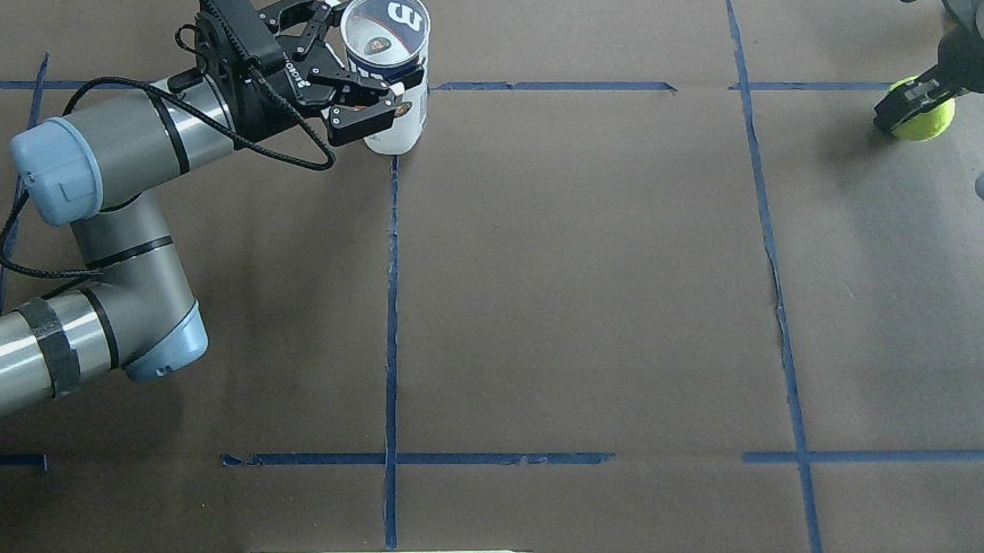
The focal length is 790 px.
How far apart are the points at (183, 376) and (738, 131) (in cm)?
64.8
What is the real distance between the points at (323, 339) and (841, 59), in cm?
66.9
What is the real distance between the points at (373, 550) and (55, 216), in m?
0.412
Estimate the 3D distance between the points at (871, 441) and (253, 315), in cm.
61.8
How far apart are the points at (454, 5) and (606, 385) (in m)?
0.462
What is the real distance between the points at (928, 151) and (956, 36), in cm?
18.2
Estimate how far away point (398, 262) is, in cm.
82.5
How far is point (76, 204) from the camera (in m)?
0.574
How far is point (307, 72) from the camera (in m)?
0.662
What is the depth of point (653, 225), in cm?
84.6
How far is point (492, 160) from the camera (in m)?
0.865
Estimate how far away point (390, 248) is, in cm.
82.7
